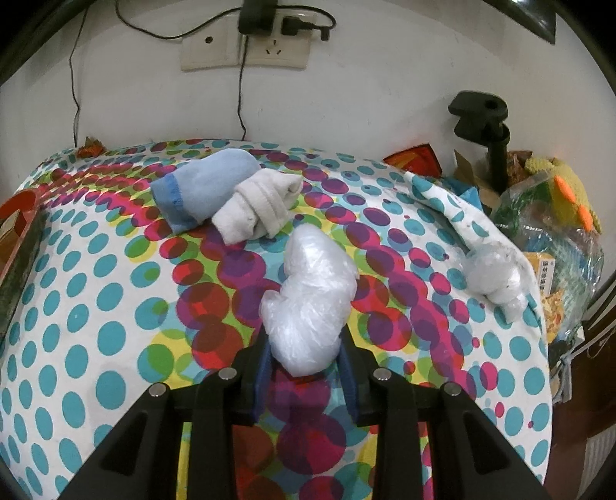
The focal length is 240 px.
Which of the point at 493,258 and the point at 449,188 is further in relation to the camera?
the point at 449,188

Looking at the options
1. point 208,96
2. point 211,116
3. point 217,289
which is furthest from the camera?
point 211,116

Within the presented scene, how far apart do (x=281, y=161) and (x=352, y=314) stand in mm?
207

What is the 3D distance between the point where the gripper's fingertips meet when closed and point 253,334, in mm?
30

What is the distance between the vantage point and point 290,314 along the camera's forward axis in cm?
10.3

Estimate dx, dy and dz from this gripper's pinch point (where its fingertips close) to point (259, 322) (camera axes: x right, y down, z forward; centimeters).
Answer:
(-2.7, -0.3, 0.5)

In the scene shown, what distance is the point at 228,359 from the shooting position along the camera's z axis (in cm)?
11.7

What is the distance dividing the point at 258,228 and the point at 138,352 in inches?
4.61

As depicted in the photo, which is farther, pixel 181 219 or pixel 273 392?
pixel 181 219

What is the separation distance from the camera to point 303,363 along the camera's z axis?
9.6 centimetres

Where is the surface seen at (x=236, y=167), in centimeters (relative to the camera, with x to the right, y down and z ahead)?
(-5.5, -8.1, 17.7)

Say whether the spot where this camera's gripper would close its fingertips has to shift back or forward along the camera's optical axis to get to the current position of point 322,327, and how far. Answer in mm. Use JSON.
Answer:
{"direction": "back", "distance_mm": 31}

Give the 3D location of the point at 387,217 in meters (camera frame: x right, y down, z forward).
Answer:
(0.082, -0.047, 0.219)

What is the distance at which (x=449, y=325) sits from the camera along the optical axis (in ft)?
0.482

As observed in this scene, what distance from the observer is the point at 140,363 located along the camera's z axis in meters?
0.104

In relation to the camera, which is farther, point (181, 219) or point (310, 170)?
point (310, 170)

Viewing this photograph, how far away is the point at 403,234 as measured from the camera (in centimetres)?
20.6

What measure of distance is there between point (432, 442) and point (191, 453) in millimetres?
75

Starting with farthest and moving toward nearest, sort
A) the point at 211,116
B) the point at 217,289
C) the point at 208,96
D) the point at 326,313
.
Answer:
the point at 211,116 > the point at 208,96 > the point at 217,289 > the point at 326,313

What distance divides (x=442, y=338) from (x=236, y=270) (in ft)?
0.498

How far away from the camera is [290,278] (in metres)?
0.114

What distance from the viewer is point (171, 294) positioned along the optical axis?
13.7 centimetres

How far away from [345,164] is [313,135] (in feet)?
0.206

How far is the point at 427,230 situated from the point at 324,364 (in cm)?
18.6

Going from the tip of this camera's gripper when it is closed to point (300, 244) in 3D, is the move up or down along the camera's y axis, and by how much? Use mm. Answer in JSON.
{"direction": "up", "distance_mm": 47}

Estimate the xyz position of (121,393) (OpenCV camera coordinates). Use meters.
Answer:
(-0.104, 0.073, 0.089)

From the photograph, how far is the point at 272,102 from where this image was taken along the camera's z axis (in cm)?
25.6
